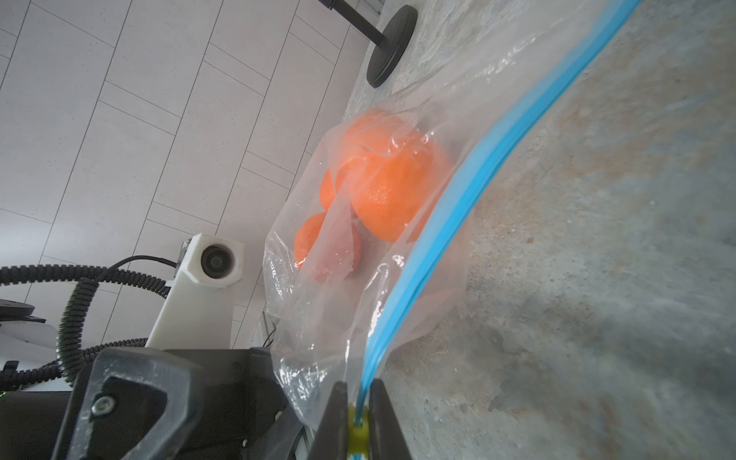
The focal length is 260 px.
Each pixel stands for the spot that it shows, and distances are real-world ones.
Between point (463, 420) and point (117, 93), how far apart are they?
29.13 inches

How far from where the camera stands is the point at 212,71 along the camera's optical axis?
559mm

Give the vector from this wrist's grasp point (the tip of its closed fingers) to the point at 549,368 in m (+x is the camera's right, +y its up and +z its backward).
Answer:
(0.090, -0.005, -0.026)

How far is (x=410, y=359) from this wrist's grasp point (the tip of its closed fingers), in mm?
115

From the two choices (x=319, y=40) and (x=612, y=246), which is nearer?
(x=612, y=246)

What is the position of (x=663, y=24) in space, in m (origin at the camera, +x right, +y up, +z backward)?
(0.147, 0.098, -0.125)

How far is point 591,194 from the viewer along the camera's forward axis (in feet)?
0.421

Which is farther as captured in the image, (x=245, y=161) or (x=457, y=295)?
(x=245, y=161)

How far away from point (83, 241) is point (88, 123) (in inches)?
8.58

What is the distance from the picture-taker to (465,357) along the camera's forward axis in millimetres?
159

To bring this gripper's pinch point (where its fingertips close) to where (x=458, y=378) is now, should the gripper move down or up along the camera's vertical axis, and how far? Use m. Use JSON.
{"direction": "down", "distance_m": 0.028}

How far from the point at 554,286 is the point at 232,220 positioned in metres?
0.640

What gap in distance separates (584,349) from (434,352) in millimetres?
86

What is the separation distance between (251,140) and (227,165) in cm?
7.9

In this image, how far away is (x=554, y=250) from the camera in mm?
135

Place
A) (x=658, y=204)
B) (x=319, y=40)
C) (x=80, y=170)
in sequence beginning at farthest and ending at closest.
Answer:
1. (x=319, y=40)
2. (x=80, y=170)
3. (x=658, y=204)

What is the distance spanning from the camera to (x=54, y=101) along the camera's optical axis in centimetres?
47.6

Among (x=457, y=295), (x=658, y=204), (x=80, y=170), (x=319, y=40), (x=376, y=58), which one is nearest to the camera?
(x=658, y=204)

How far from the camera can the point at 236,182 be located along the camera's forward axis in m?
0.614

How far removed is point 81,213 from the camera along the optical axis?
0.518 metres

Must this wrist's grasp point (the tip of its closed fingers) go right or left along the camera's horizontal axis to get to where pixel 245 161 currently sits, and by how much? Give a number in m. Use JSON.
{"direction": "left", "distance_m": 0.265}

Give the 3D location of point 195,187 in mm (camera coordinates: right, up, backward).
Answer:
(-366, 116, -584)

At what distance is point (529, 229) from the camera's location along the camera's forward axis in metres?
0.150

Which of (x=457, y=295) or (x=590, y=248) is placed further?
(x=457, y=295)

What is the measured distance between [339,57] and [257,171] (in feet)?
1.119

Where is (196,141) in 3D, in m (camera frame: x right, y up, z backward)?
(-0.355, 0.208, -0.570)

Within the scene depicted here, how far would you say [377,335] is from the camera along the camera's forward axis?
0.097 meters
